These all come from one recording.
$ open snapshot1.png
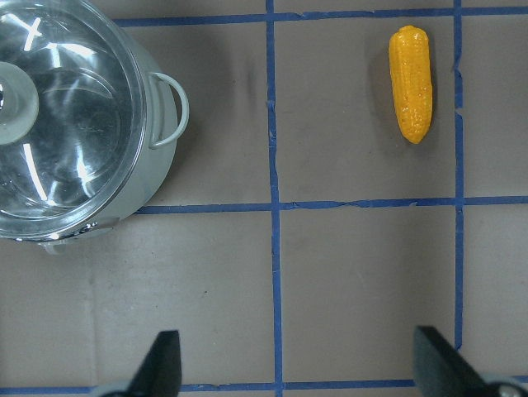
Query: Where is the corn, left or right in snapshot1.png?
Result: right
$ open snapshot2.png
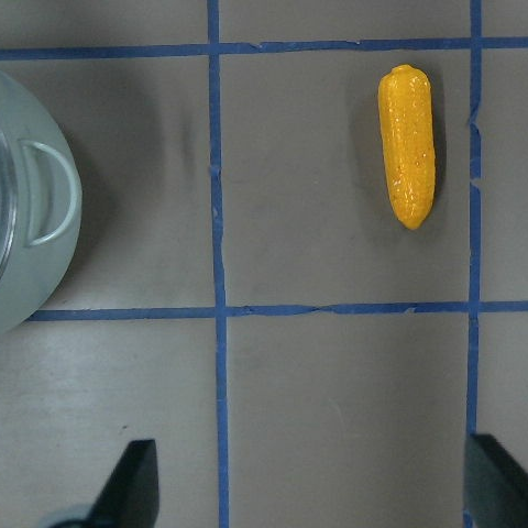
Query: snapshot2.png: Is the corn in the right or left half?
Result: right
